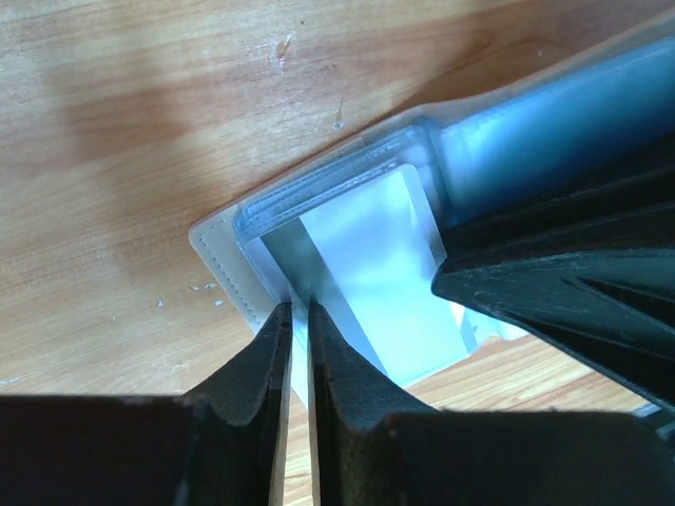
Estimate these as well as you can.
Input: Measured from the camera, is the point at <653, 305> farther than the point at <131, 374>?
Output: no
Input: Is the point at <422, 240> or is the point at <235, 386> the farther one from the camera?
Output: the point at <422, 240>
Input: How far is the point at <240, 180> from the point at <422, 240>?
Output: 60 mm
